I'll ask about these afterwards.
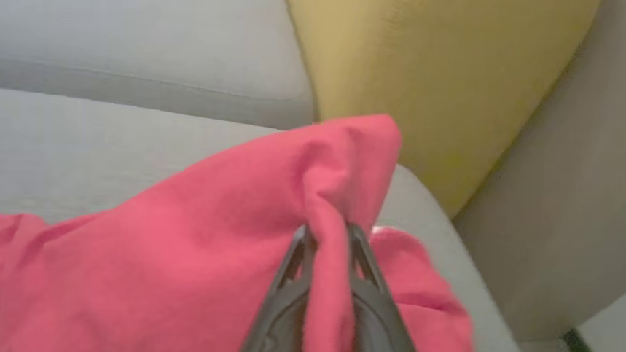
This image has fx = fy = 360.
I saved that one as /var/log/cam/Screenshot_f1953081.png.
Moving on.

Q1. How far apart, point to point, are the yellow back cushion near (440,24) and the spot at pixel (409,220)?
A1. 25.3 cm

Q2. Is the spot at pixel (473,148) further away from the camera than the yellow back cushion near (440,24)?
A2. yes

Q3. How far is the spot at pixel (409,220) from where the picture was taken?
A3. 37.0 cm

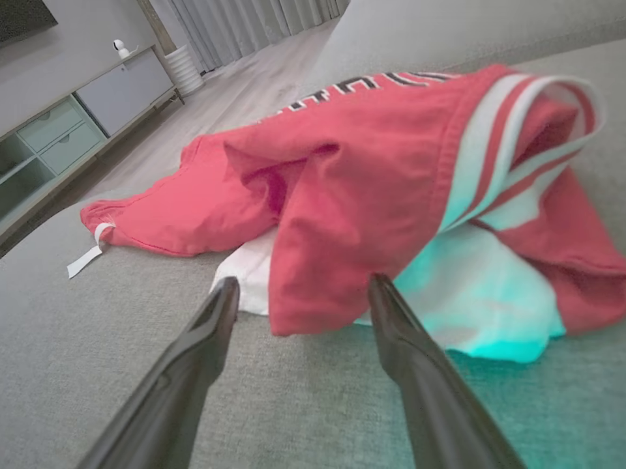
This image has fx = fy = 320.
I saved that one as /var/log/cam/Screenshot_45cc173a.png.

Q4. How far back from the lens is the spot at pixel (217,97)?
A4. 250.7 cm

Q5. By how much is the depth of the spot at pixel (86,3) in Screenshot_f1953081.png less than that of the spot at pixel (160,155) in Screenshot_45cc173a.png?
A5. 137.5 cm

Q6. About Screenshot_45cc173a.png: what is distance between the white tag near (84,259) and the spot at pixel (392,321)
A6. 29.2 cm

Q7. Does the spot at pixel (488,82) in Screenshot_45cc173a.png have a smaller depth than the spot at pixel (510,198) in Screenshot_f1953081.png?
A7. yes

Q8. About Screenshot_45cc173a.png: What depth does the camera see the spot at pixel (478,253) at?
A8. 10.8 cm

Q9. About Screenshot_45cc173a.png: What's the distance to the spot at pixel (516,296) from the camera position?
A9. 9.7 cm

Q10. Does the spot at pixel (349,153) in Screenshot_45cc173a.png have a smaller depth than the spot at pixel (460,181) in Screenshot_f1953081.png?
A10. yes

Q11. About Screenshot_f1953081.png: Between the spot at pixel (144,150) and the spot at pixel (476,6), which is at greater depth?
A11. the spot at pixel (476,6)

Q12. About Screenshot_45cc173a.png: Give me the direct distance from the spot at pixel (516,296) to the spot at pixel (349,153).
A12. 6.6 cm

